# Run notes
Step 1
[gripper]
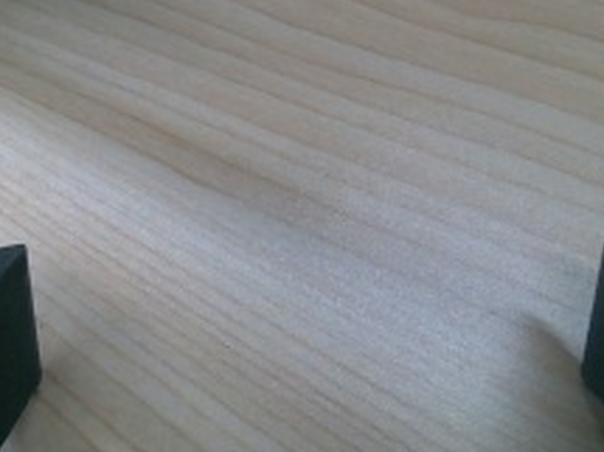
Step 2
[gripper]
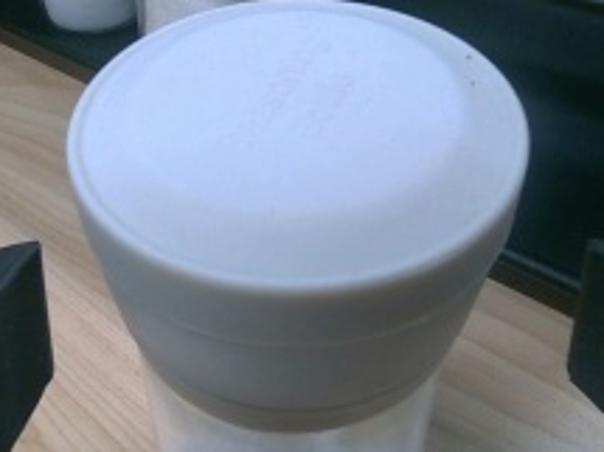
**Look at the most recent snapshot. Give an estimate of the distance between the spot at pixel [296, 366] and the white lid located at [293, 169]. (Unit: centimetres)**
2.1 cm

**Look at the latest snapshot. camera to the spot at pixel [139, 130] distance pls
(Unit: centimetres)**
7.0 cm

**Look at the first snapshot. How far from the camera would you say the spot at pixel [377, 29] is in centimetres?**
17.8 cm

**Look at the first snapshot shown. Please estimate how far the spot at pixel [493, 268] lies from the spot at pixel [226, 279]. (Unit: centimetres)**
6.1 cm

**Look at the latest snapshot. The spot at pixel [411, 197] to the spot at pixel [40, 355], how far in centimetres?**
6.0 cm

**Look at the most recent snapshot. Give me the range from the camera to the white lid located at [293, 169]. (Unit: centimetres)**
6.5 cm

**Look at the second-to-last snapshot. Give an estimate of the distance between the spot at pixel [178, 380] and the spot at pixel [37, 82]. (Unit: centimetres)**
9.3 cm

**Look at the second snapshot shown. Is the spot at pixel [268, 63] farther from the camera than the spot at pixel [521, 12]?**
Nope

